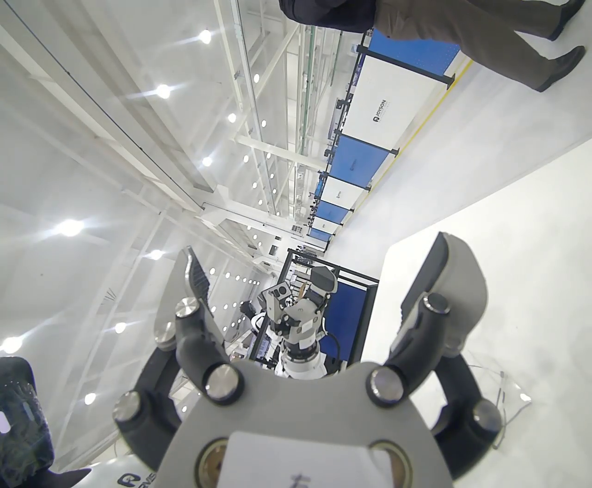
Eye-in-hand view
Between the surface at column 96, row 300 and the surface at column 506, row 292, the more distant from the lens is the surface at column 96, row 300.
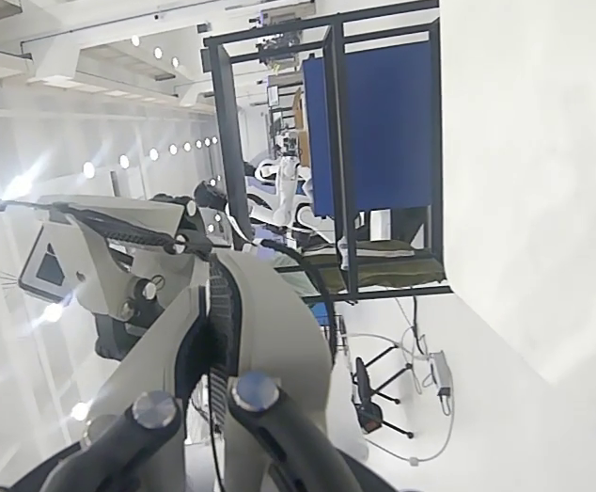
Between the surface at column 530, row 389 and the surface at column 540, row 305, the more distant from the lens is the surface at column 530, row 389.
